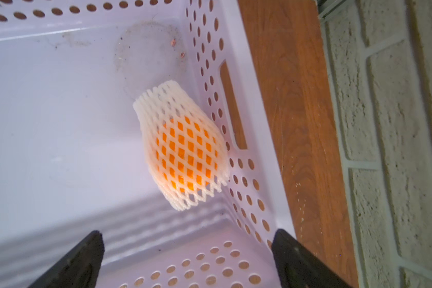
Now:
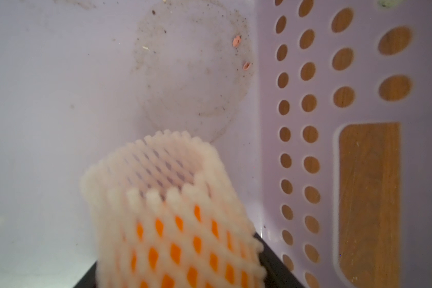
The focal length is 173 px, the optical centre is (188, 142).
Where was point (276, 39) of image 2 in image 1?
[191, 35]
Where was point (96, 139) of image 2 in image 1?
[101, 112]
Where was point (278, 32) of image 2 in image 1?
[190, 31]
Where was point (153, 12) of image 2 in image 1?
[121, 38]
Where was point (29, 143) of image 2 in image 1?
[68, 118]
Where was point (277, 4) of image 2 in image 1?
[187, 16]
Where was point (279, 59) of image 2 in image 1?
[194, 45]
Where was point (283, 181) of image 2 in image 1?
[211, 114]
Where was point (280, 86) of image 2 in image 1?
[198, 60]
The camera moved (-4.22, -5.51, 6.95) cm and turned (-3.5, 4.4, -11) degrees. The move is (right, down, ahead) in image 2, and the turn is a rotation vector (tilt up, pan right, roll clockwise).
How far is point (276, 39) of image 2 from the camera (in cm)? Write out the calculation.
Match in image 1: (191, 35)
Lens distortion: small, but non-square pixels can throw off triangulation
Estimated depth ≈ 10.2 cm
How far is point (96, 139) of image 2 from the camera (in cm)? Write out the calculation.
Match in image 1: (101, 112)
Lens distortion: small
Corrected for the turn = (101, 112) rotated by (3.5, -4.4, 11) degrees = (91, 81)
Parallax in y = 81 - 139 = -58 px
Pixels from centre = 81 - 142 = -61 px
Depth = (focal length * move down - pixels from centre * move ahead) / parallax = (173 * (-5.51) - (-61) * 6.95) / (-58) = (-953.23 - (-423.95)) / (-58) = -529.28 / (-58) = 9.1 cm
